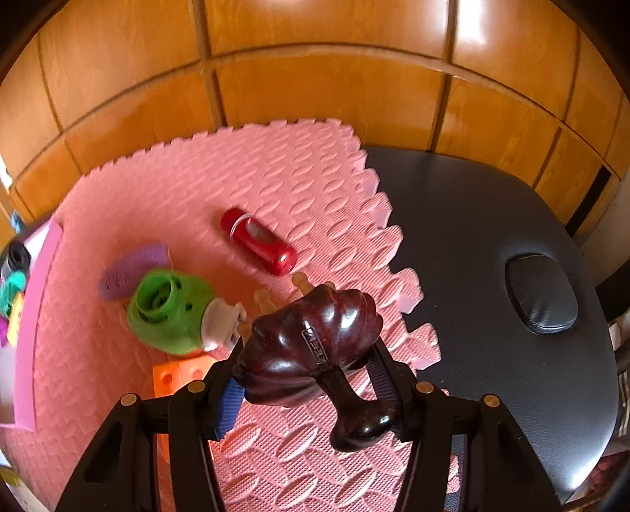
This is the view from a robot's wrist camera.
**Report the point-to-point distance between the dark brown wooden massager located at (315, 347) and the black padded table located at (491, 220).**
They're about 30.7 cm apart.

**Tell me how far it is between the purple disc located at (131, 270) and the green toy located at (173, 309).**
7.0 cm or so.

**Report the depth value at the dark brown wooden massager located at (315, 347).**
The depth is 8.2 cm.

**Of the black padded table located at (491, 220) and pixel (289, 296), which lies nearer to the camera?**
Pixel (289, 296) is in front.

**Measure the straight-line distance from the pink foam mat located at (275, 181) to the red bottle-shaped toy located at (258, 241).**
About 10.6 cm, straight-line.

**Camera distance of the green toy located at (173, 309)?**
That's 11.5 cm.

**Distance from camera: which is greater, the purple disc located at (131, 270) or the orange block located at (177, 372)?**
The purple disc is further away.

